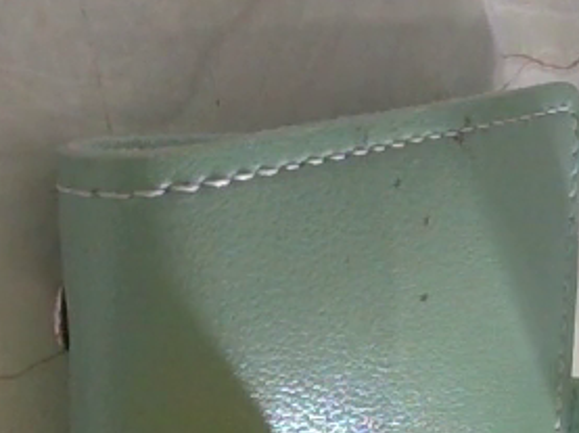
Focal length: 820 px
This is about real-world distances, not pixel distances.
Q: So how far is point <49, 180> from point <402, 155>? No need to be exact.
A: About 36 mm apart.
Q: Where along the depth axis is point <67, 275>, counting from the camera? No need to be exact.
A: The camera is 72 mm from point <67, 275>.
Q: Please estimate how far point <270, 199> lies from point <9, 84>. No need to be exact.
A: That's roughly 25 mm.
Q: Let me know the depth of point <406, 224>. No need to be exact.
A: Maybe 90 mm.
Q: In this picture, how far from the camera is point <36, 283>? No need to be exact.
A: Roughly 79 mm from the viewpoint.
